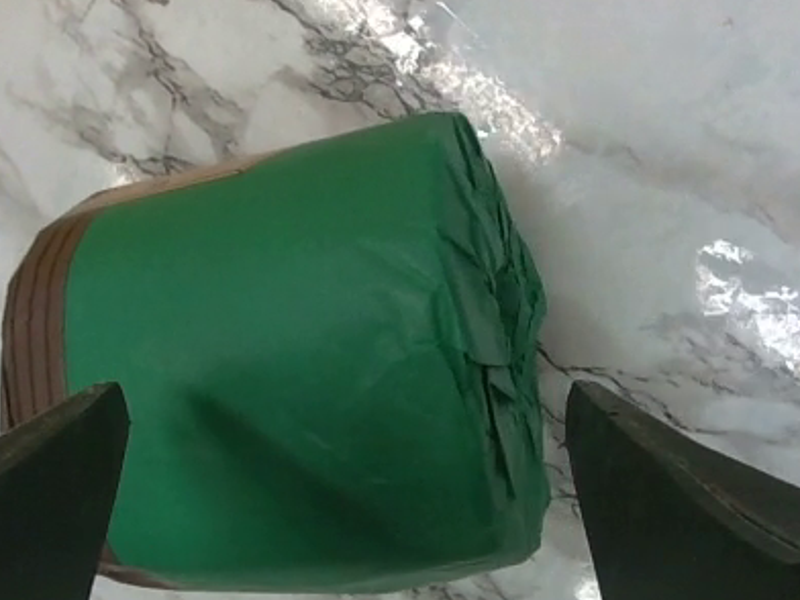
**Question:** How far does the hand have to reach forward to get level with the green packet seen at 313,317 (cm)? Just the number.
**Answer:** 1.5

